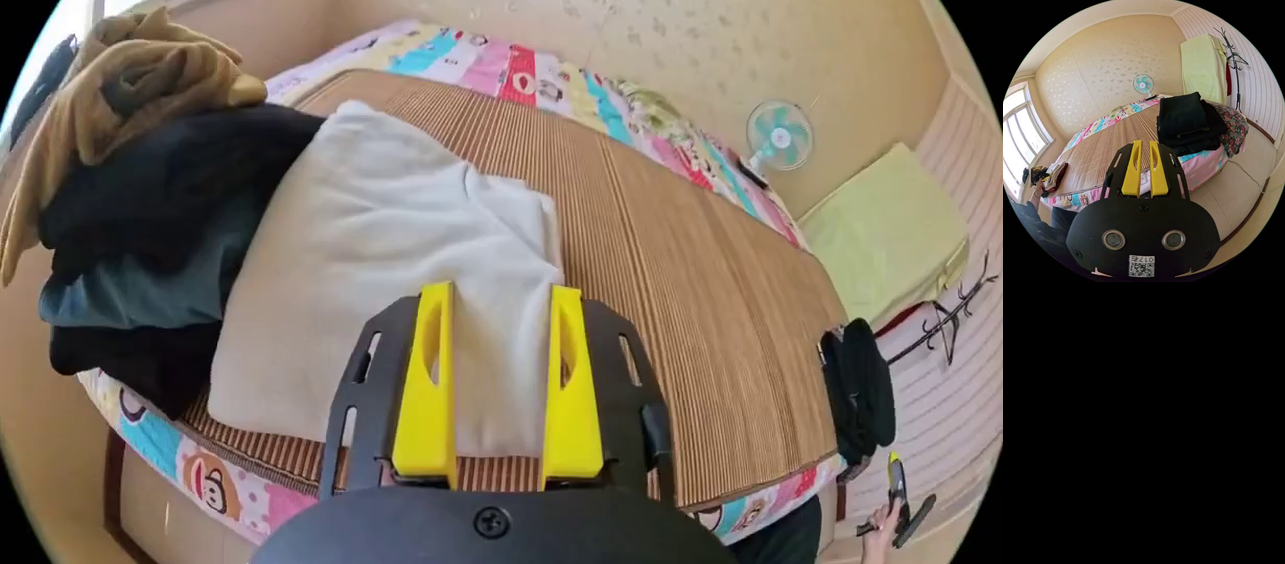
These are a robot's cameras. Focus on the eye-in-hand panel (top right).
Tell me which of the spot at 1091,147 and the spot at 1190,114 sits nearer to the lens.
the spot at 1190,114
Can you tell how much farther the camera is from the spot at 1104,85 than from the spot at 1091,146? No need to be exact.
0.6 m
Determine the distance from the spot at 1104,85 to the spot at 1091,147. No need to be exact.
1.5 m
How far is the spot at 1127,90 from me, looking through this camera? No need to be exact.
1.6 m
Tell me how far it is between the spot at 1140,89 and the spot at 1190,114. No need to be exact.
1.6 m
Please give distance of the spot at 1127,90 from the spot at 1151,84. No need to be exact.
0.6 m
